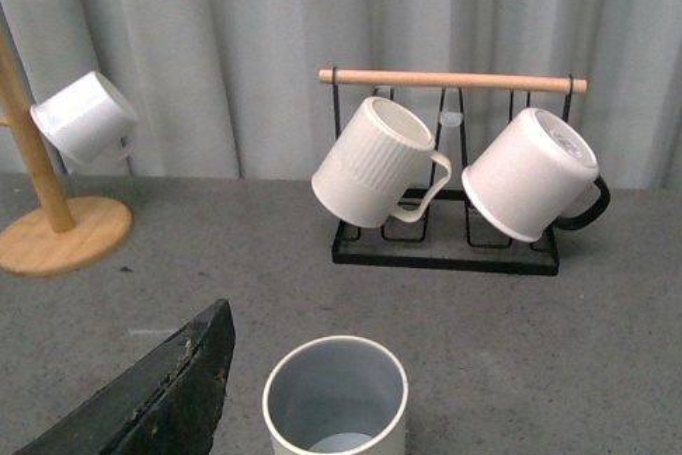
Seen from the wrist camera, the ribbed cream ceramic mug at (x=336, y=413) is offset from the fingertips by 5.6 centimetres left.
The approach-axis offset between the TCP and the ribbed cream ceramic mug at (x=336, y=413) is 17.8 centimetres.
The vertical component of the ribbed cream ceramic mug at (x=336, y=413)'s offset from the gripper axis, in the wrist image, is 25.5 centimetres down.
